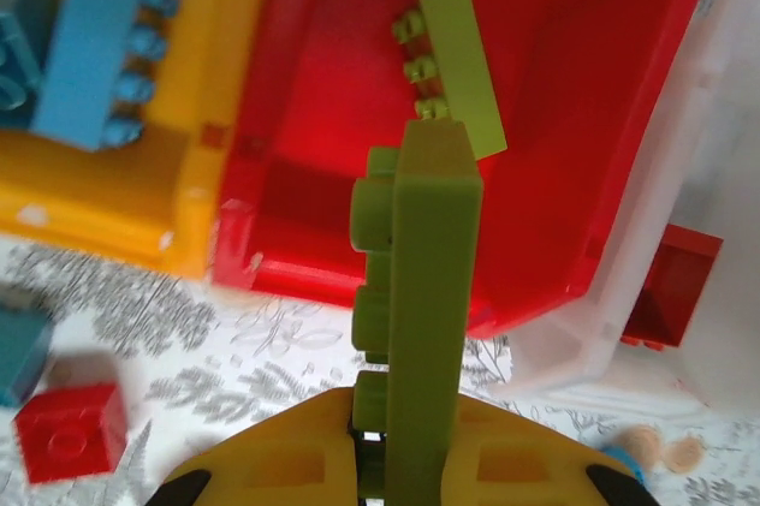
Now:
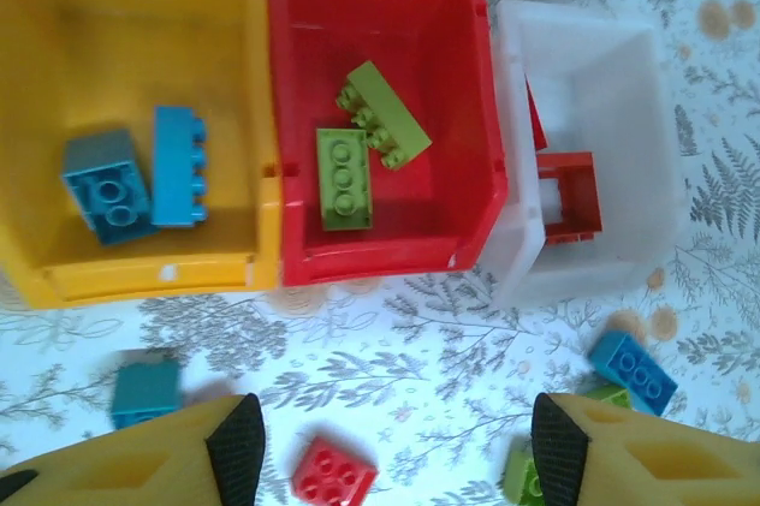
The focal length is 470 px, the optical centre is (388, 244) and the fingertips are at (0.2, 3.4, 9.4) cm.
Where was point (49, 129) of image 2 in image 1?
out of view
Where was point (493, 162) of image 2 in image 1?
[589, 240]
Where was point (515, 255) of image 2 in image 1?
[556, 363]
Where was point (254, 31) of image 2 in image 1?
out of view
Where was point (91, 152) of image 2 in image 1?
out of view
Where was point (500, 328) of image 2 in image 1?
[489, 400]
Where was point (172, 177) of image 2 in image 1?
[80, 66]
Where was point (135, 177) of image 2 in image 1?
[19, 42]
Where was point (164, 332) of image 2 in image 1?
[42, 267]
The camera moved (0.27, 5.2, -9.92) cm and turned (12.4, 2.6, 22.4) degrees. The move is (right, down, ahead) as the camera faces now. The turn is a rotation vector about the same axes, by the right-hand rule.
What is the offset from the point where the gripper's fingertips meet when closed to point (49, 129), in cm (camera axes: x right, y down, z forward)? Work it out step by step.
Match in image 1: out of view, so can't triangulate
Estimated depth ≈ 24.3 cm
Right of the camera ≈ -17.8 cm
Down from the camera ≈ -6.1 cm
Offset = (right, down, depth) - fingertips = (-17.8, -6.1, 24.3) - (0.2, 3.4, 9.4) = (-18.0, -9.5, 14.9) cm
Is that point where the fingertips would close? no
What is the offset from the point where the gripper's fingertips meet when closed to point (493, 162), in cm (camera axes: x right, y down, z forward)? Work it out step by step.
Match in image 1: (589, 240)
Lens distortion: small
Without the rotation = (589, 240) rotated by (-12.4, -2.6, -22.4) degrees = (569, 267)
Disparity in y = 267 - 162 = 105 px
Pixels from centre = 267 - 244 = 23 px
Depth = (focal length * move down - pixels from centre * move ahead) / disparity = (470 * 5.2 - 23 * (-9.92)) / 105 = (2444 - (-228.16)) / 105 = 2672.16 / 105 = 25.4 cm
Right of the camera = (x - centre x) * depth / focal length = (493 - 388) * 25.4 / 470 = 5.7 cm
Down from the camera = (y - centre y) * depth / focal length = (162 - 244) * 25.4 / 470 = -4.4 cm
Offset = (right, down, depth) - fingertips = (5.7, -4.4, 25.4) - (0.2, 3.4, 9.4) = (5.5, -7.8, 16.0) cm
Is that point where the fingertips would close? no
